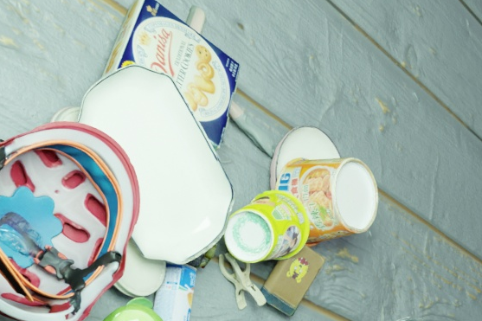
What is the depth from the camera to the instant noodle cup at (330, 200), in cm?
129.4
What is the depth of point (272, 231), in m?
1.15
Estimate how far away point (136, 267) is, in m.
1.03
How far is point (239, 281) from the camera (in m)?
1.23
